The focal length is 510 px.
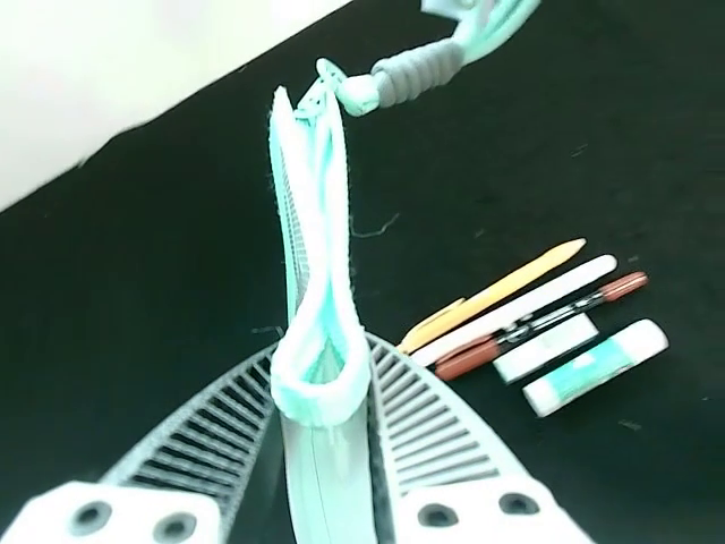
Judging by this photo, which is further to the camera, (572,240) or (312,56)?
(312,56)

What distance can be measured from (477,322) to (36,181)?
1.520 ft

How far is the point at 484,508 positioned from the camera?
0.07m

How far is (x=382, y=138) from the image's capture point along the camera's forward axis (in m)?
0.44

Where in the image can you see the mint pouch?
[312,283]

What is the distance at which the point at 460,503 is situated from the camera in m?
0.08

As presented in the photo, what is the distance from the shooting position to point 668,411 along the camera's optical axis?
303 millimetres

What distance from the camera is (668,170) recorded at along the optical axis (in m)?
0.36

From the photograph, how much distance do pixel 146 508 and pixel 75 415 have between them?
408 mm

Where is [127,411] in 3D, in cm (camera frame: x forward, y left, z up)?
(40.6, 18.6, -11.1)

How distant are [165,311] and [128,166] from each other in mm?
175

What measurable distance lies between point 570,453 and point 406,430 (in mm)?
253

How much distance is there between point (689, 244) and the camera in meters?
0.34

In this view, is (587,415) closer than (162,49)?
Yes

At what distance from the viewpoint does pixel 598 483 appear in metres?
0.30

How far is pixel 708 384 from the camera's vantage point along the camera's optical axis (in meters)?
0.30

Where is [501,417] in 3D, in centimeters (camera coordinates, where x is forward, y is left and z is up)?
(32.6, -8.8, -9.3)
